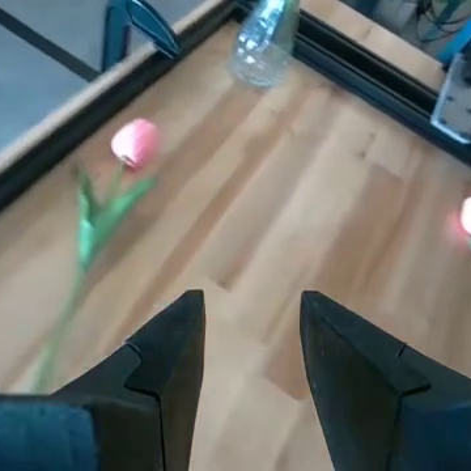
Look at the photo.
The z-distance from the camera to the pink artificial tulip at <135, 138> is 371 millimeters.
Edge to edge, the pink artificial tulip at <135, 138> spans 44 millimeters.
